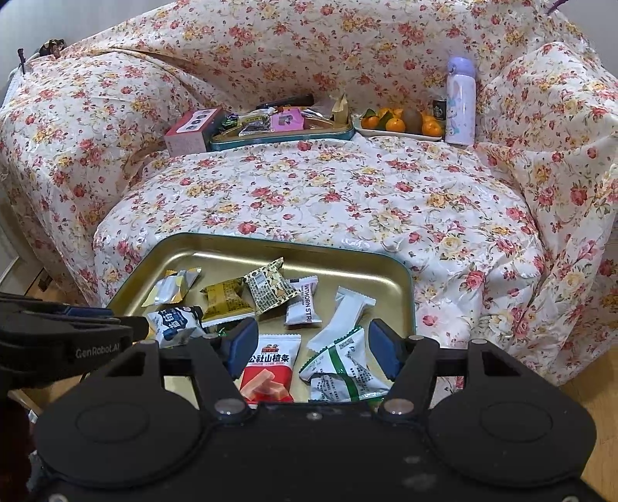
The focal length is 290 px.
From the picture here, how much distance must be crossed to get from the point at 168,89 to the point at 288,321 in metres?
0.648

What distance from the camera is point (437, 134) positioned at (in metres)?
0.522

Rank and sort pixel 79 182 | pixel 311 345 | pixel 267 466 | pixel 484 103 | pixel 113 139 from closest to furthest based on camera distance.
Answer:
1. pixel 267 466
2. pixel 311 345
3. pixel 79 182
4. pixel 113 139
5. pixel 484 103

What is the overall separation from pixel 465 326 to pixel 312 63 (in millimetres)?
619

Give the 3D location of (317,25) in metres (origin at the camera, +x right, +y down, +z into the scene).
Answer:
(0.003, -0.499, 0.484)

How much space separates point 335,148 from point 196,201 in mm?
274

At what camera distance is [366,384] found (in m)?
0.202

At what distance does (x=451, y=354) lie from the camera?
82mm

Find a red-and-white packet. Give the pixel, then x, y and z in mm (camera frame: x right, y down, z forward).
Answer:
[270, 366], at (-39, 96, 229)

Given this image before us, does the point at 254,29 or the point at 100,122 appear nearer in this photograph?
the point at 100,122

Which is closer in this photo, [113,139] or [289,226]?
[289,226]

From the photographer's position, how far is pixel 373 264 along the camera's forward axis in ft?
1.036

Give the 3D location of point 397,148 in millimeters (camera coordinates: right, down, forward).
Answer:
(156, -200, 510)

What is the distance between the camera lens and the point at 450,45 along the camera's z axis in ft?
1.469

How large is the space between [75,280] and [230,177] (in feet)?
1.349

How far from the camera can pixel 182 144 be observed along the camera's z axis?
1.809 feet

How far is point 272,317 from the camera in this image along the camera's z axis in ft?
0.946

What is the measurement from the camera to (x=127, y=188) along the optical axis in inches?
19.82

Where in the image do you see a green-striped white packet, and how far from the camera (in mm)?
[340, 363], 208 mm
